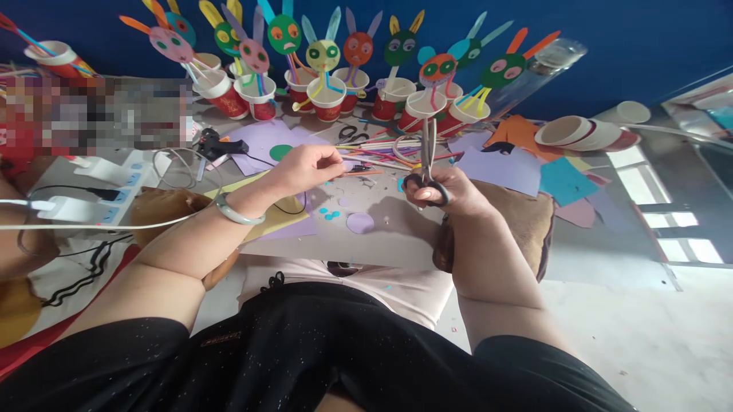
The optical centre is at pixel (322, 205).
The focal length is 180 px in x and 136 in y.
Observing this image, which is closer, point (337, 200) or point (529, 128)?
point (337, 200)

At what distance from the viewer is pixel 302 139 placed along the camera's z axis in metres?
0.399

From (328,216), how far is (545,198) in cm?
39.5

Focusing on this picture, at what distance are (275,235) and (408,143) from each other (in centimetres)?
38.2

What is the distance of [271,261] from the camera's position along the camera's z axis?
47.2cm

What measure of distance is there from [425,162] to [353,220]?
18.4 cm

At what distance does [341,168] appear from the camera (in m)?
0.241

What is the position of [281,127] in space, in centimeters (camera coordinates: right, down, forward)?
(-9.0, -23.0, 40.5)

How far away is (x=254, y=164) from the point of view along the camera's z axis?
0.371 meters

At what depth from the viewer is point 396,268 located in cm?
48.7

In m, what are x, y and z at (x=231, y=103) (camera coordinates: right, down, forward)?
(-0.178, -0.266, 0.358)

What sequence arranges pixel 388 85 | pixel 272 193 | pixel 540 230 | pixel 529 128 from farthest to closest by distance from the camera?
1. pixel 529 128
2. pixel 388 85
3. pixel 540 230
4. pixel 272 193

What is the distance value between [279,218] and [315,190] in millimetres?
100

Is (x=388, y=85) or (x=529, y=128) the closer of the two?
(x=388, y=85)

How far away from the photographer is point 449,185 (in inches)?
8.68

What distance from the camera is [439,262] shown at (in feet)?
1.020

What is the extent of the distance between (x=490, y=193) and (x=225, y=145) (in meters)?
0.513

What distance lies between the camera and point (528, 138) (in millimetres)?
429

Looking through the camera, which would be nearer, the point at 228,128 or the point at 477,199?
the point at 477,199

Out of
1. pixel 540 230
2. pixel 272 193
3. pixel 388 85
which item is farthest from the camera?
pixel 388 85

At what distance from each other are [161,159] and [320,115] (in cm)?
33.8

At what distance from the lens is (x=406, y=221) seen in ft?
1.135

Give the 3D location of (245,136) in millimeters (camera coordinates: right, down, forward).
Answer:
(-164, -194, 386)
